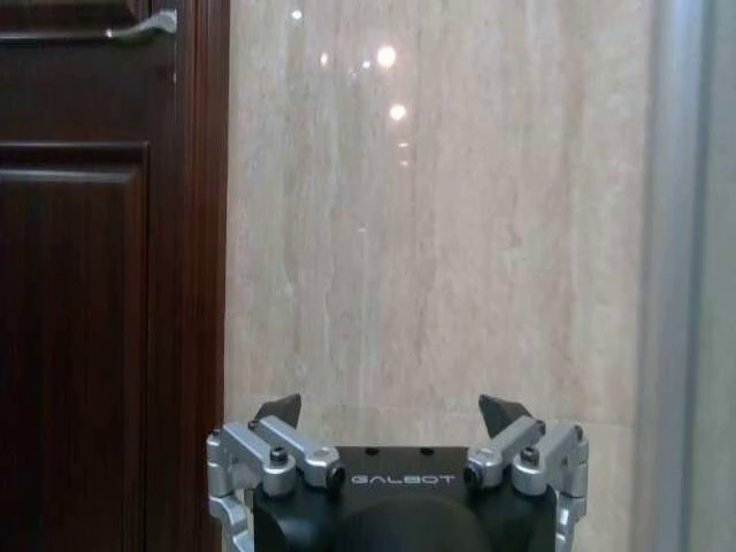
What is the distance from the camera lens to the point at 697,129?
1.234 feet

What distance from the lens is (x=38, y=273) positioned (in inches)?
24.97

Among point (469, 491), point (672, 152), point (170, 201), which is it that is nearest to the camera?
point (469, 491)

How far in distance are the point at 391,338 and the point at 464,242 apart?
12.4cm

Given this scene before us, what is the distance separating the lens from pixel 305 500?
4.83 inches

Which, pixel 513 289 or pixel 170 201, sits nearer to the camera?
pixel 513 289

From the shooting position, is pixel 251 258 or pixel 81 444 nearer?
pixel 251 258

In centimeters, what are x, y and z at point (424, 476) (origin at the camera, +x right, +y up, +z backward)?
(1.9, -5.2, -13.1)

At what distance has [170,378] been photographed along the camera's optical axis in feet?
1.996

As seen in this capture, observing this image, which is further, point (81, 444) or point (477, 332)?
point (81, 444)

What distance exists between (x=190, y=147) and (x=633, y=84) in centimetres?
53.5

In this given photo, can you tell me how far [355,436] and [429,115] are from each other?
0.310 meters

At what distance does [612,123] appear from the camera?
423 millimetres

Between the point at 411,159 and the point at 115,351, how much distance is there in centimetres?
54.5

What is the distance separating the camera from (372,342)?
1.518 feet

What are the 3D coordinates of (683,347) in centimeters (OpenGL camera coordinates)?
(32.0, -5.1, -38.0)

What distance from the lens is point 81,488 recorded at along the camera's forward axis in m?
0.643

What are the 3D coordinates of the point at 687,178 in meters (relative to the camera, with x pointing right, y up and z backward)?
(0.324, 0.079, -0.381)

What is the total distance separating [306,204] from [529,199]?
10.62 inches

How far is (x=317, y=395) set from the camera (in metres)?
0.473

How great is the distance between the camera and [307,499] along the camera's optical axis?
0.123 m

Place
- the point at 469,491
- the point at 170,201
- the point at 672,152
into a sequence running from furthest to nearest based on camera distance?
the point at 170,201 → the point at 672,152 → the point at 469,491

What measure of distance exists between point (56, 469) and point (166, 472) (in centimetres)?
21.1
